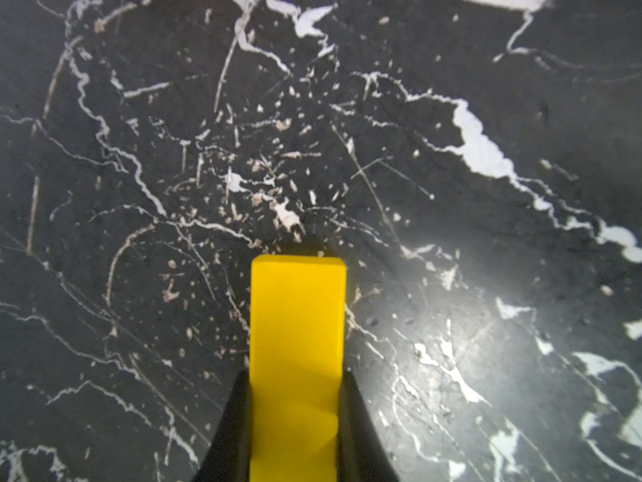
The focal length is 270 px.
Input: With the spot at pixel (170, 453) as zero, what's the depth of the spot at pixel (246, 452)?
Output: About -2.7 centimetres.
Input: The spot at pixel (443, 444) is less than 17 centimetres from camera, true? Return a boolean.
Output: True
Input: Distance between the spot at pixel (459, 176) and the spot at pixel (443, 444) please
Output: About 8.9 centimetres.
